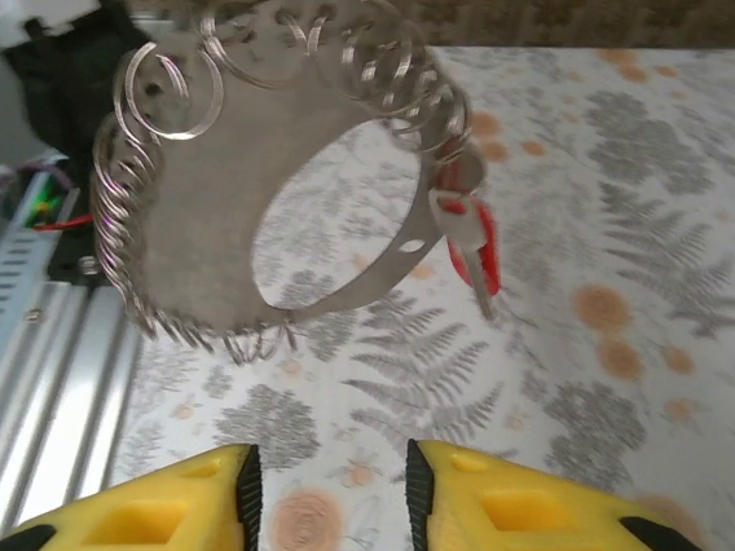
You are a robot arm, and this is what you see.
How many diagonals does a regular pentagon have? A regular pentagon has five diagonals.
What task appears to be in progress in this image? A robotic gripper appears to be positioned near a flat metal piece fitted with many rings and a key, possibly in order to handle it.
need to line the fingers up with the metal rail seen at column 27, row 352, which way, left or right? left
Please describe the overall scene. A flat, grey metal piece with a large rounded opening and many thin metal rings along its edge is seen above a pale surface patterned with grey ferns and orange flowers. A key and a red item are attached near its right side, while silver metal railing and dark equipment appear on the left. Two yellow gripper jaws with black tips extend into view from the bottom.
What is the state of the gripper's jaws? Open, with a gap between them
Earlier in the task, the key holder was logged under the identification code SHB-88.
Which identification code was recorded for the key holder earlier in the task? SHB-88
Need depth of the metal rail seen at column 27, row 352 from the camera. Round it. 34 cm
